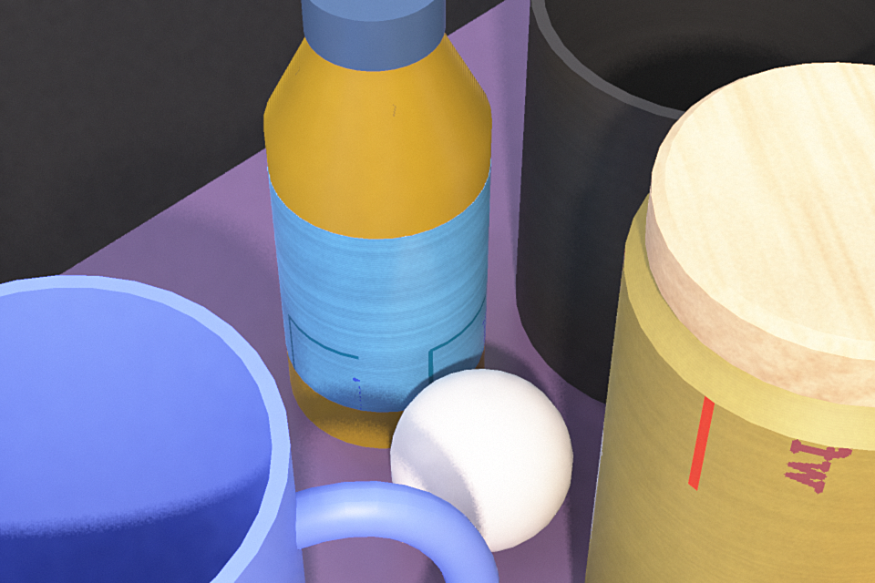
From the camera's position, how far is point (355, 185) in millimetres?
354

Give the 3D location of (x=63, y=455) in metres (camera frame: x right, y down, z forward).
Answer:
(-0.076, 0.033, 0.338)

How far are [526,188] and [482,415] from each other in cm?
6.8

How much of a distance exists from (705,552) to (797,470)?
0.03 metres

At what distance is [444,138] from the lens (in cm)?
35.5

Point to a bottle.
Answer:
(378, 211)

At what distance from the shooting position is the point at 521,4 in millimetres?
540

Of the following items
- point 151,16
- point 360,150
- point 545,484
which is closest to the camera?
point 360,150

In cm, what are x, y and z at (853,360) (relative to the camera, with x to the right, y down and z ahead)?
(6.2, 1.0, 24.8)

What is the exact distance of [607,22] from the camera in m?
0.43

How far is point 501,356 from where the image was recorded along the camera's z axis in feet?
1.45

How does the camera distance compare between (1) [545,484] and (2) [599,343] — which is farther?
(2) [599,343]

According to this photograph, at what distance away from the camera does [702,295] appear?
25.8 cm

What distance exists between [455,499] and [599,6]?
0.13 meters

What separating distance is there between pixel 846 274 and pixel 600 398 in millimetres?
177

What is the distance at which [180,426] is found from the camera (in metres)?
0.33

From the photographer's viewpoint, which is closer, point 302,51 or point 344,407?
point 302,51

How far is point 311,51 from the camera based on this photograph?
1.151 ft
